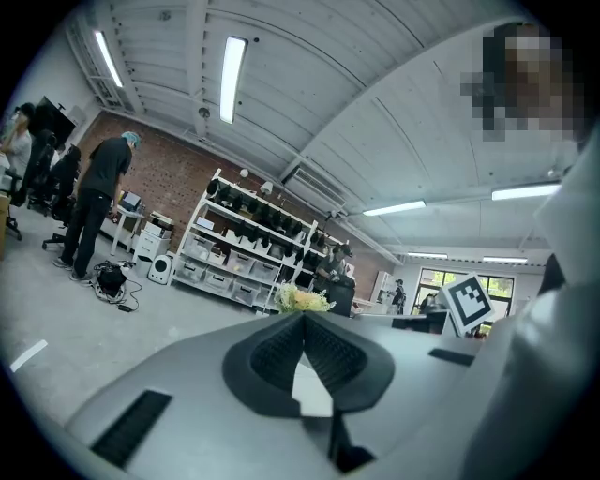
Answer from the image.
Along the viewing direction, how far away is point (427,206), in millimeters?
Around 2023 mm
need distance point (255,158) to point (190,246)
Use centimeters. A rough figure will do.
Around 230 cm
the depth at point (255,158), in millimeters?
Around 2871 mm
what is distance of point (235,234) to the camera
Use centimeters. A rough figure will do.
Around 215 cm
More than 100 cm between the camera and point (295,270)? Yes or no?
Yes
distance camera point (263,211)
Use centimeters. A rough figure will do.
Around 233 cm
